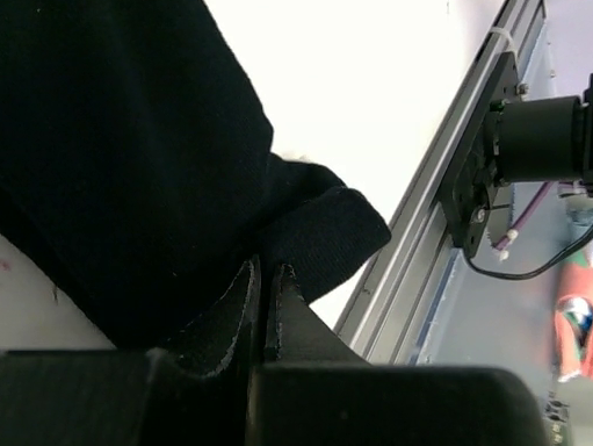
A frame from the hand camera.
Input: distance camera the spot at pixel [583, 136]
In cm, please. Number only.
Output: 31.2
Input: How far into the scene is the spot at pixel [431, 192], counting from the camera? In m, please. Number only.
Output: 0.294
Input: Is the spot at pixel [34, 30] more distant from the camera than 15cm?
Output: No.
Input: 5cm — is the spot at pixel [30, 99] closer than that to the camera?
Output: No.
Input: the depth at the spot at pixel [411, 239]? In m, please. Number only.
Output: 0.272
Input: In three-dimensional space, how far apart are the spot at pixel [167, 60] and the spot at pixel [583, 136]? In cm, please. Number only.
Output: 29.8
